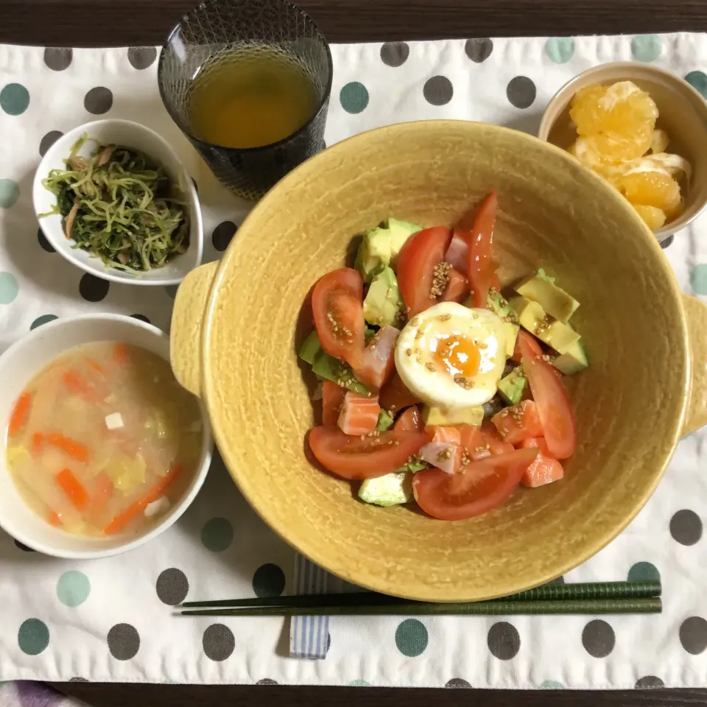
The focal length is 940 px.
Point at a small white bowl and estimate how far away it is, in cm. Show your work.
Location: (154, 152)
Endpoints: (61, 137), (185, 274)
Size in pixels = √((185 - 61)² + (274 - 137)²) = 185 px
Physical size ≈ 8.9 cm
Depth = focal length · physical size / size in pixels = 940 · 8.9 / 185 = 45.2 cm
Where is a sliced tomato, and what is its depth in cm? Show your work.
Location: (471, 486)
Endpoints: (418, 504), (536, 455)
Size in pixels = √((536 - 418)² + (504 - 455)²) = 128 px
Physical size ≈ 5.6 cm
Depth = focal length · physical size / size in pixels = 940 · 5.6 / 128 = 41.1 cm
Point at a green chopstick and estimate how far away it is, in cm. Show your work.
Location: (446, 607)
Endpoints: (185, 615), (660, 604)
Size in pixels = √((660 - 185)² + (615 - 604)²) = 475 px
Physical size ≈ 21.9 cm
Depth = focal length · physical size / size in pixels = 940 · 21.9 / 475 = 43.3 cm
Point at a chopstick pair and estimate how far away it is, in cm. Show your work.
Location: (408, 607)
Endpoints: (180, 607), (658, 596)
Size in pixels = √((658 - 180)² + (607 - 596)²) = 478 px
Physical size ≈ 22.1 cm
Depth = focal length · physical size / size in pixels = 940 · 22.1 / 478 = 43.5 cm
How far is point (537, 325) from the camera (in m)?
0.432
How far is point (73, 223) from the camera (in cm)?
45.7
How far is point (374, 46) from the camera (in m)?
0.488
